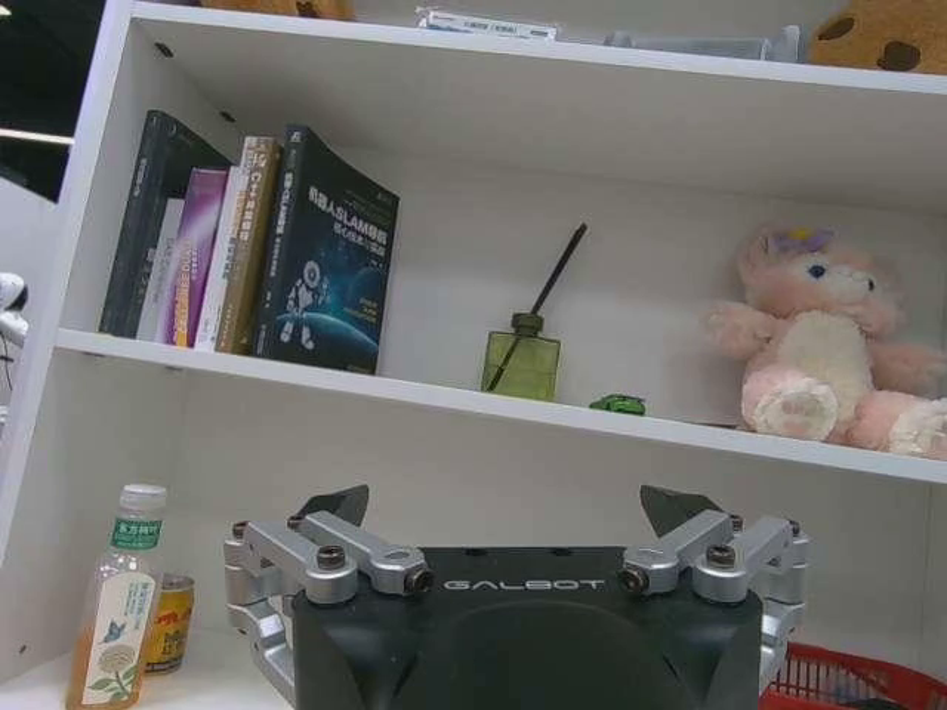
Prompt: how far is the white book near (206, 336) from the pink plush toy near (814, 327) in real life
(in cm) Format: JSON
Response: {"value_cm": 63.4}

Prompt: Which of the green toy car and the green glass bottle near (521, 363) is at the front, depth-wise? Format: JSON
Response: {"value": "green toy car"}

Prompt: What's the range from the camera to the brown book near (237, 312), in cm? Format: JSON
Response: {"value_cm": 57.4}

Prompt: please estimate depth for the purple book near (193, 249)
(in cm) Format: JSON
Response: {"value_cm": 61.0}

